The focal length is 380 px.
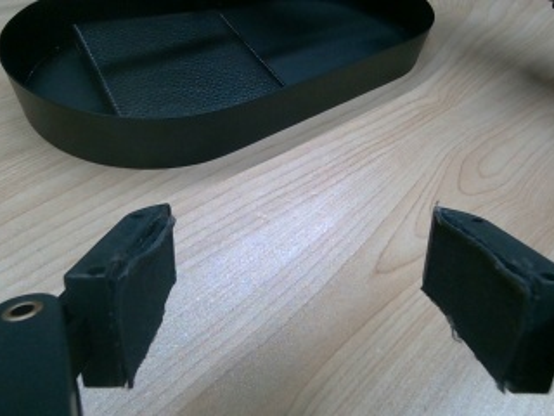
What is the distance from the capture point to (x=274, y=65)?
0.255m

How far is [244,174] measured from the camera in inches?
7.39

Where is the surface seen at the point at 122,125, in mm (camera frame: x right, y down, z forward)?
(-68, -36, 160)

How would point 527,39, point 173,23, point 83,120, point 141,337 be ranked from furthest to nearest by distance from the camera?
1. point 527,39
2. point 173,23
3. point 83,120
4. point 141,337

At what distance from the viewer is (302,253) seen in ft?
0.526

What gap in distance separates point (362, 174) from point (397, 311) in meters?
0.077

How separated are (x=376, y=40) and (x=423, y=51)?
0.127ft

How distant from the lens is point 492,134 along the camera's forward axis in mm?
239

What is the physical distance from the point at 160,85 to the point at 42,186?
0.080m

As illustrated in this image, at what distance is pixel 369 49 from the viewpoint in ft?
0.952

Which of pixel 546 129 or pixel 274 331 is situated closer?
pixel 274 331

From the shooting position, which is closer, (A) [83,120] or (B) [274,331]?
(B) [274,331]

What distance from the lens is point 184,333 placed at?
13.2 centimetres

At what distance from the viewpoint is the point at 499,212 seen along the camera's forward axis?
193mm

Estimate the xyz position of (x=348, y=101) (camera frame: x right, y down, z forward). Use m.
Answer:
(0.046, -0.068, 0.241)

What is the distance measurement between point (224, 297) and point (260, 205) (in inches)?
1.95

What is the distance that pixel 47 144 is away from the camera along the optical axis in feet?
0.600
